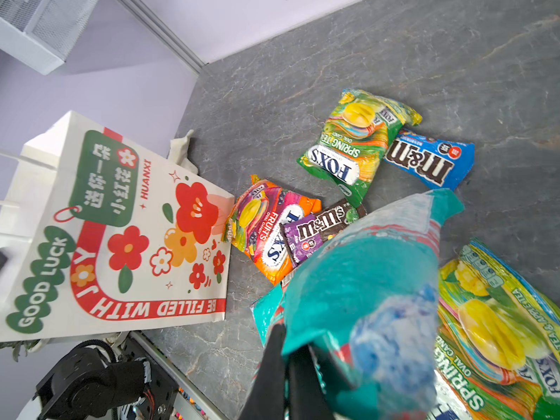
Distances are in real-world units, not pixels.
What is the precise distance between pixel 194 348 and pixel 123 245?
9.75 inches

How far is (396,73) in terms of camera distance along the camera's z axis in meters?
0.355

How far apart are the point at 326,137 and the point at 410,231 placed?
0.256 metres

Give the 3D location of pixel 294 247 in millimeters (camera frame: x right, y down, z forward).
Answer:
(21, 49, 336)

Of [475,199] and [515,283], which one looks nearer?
[515,283]

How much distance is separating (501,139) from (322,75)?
30.2 cm

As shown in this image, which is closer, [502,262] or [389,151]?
[502,262]

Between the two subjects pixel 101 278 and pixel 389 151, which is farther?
pixel 389 151

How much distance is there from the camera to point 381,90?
0.362 m

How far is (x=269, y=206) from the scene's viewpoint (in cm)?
38.2

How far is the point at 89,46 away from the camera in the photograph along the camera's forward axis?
59.6 cm

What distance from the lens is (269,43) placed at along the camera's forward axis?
1.927 feet

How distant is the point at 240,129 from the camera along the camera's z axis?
1.789 ft

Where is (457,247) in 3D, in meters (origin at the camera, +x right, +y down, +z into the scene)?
(0.190, 0.037, 0.252)

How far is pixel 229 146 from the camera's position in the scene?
550 millimetres

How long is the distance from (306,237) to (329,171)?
94mm

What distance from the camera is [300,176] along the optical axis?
0.404 meters

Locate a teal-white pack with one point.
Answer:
[365, 277]
